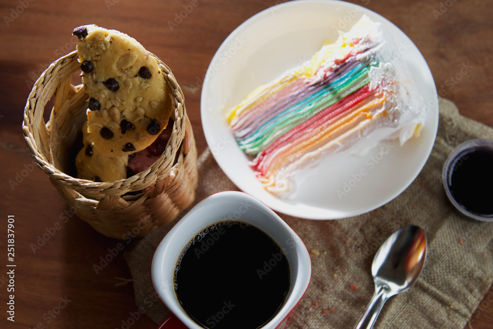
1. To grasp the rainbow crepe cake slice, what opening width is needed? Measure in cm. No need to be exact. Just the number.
7
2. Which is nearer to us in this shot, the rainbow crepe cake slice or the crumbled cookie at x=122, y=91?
crumbled cookie
